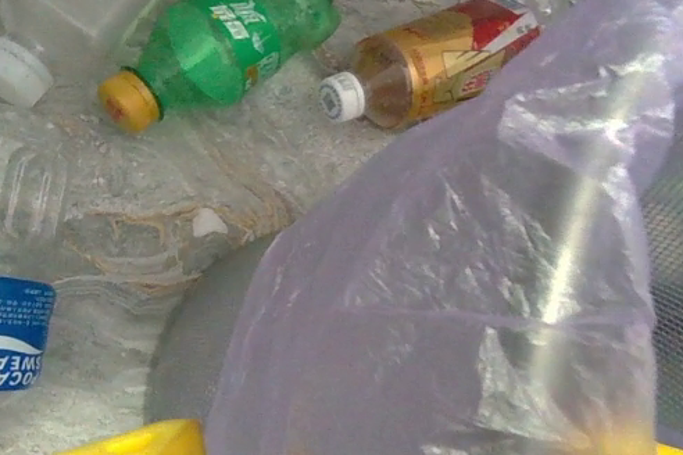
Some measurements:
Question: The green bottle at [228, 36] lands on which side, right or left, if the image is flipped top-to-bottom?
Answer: left

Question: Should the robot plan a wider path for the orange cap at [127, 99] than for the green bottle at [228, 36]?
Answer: no

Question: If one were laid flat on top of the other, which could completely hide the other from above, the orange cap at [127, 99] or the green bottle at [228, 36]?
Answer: the green bottle

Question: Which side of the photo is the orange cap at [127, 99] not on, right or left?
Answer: right

